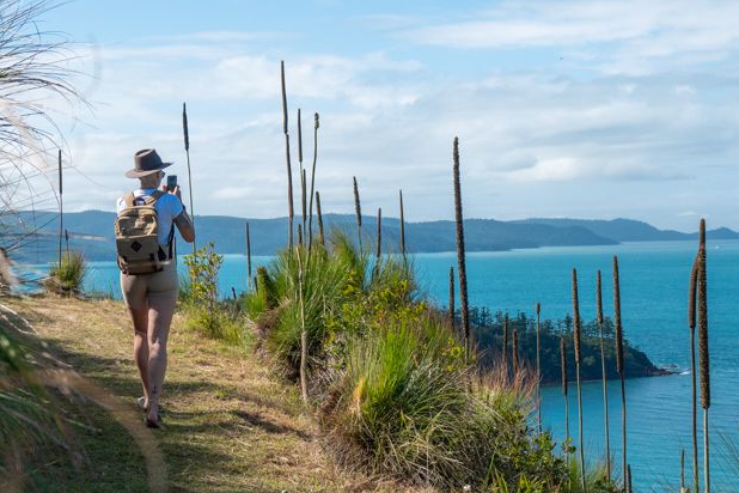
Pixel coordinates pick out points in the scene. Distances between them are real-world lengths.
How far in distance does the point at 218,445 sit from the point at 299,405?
1.71m

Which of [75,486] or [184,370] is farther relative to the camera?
[184,370]

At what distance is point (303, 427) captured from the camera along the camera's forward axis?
723 cm

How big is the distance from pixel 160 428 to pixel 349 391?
4.06 ft

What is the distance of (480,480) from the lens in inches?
232

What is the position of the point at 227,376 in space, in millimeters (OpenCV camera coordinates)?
(-1225, 1122, 8782)

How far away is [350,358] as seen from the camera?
21.7 feet

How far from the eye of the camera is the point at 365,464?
6.01 m

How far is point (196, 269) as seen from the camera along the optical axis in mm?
11679

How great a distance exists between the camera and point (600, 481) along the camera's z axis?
263 inches

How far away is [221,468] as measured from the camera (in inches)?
230

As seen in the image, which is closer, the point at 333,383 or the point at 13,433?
the point at 13,433

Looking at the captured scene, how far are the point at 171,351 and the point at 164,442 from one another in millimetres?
3648

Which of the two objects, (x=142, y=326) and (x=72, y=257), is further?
(x=72, y=257)

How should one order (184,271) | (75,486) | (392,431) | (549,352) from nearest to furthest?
(75,486) < (392,431) < (184,271) < (549,352)

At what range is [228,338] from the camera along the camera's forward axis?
1082 centimetres

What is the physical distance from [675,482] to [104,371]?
4.42 meters

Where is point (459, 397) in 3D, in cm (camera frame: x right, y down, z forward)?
(55, 92, 617)

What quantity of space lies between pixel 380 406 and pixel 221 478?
41.0 inches

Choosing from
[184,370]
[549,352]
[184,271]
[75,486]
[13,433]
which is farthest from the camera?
[549,352]

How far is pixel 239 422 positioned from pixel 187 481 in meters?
1.44

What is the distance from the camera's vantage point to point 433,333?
7.45 meters

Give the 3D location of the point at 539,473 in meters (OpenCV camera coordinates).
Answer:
(1.03, 1.38, 6.20)
